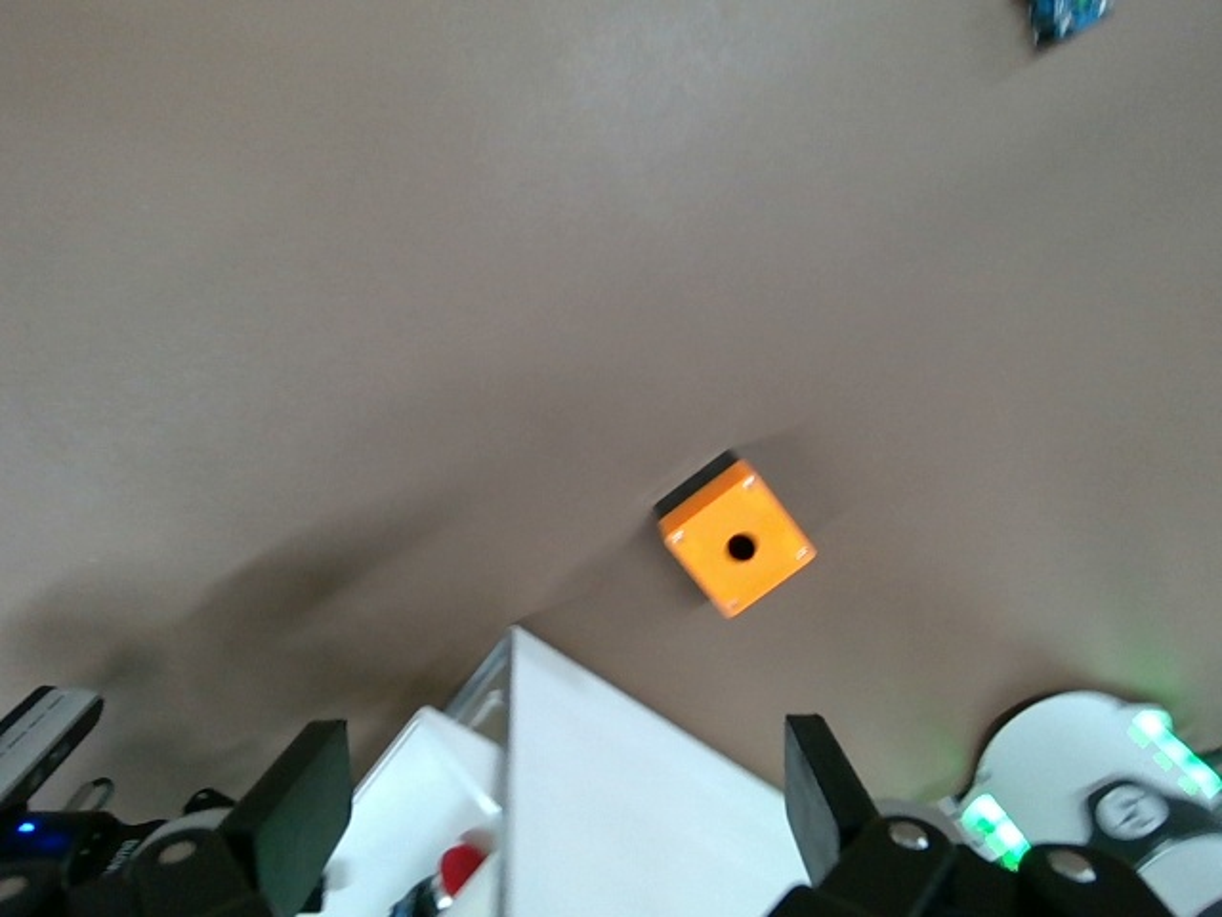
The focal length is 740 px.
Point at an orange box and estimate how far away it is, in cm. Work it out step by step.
Location: (722, 524)
Edges: (686, 568), (775, 500)
Apparent span = sqrt((775 - 686)^2 + (568 - 500)^2) = 112 px
Physical span: about 7.5 cm
Distance = focal length * physical span / apparent span = 740 * 7.5 / 112 = 49.6 cm
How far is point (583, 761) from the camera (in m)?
0.454
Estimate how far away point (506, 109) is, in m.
0.462
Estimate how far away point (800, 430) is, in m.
0.538
